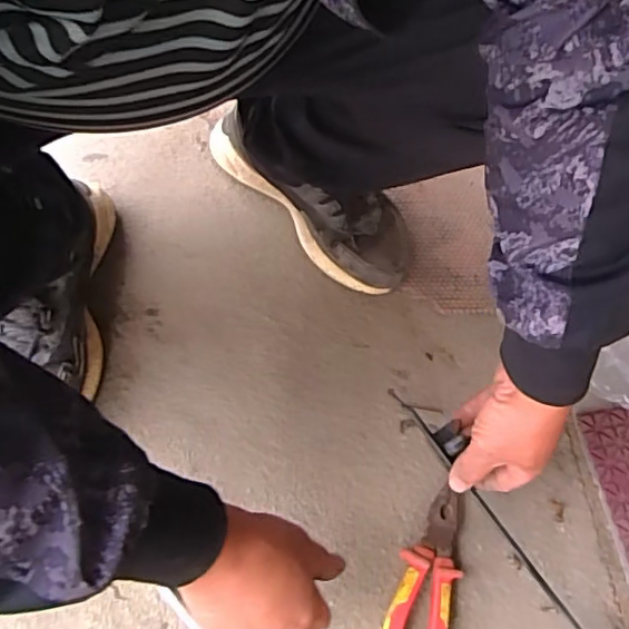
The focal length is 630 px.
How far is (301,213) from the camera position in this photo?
2.386 ft

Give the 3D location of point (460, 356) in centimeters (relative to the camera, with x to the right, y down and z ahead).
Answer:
(16.8, 4.8, 71.0)

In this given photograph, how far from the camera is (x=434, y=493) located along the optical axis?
636 mm

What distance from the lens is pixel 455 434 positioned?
557 millimetres

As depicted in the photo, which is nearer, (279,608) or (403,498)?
(279,608)

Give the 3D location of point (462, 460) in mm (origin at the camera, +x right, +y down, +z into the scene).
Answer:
(123, 119, 513)

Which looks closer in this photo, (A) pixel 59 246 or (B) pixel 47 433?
(B) pixel 47 433

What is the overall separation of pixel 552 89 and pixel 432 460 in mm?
435

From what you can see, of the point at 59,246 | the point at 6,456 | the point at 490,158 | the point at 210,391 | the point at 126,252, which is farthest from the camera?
the point at 126,252

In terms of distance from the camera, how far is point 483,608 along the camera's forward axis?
58.9cm

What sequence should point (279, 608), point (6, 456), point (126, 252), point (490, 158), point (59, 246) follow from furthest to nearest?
point (126, 252)
point (59, 246)
point (279, 608)
point (490, 158)
point (6, 456)

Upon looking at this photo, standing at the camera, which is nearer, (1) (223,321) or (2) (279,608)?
(2) (279,608)

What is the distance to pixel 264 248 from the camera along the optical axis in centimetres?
75.6

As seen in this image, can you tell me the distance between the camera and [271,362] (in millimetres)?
696

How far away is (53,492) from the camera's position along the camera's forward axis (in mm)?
310

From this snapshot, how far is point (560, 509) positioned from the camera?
63.2cm

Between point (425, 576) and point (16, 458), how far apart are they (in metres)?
0.416

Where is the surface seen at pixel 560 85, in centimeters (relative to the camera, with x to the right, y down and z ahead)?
(12.3, -11.4, 30.3)

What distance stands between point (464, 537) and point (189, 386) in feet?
1.036

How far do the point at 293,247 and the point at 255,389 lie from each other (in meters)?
0.179

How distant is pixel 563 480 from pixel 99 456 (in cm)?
48.8

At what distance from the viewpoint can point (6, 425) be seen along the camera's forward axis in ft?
0.965

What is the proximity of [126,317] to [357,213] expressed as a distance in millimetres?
278
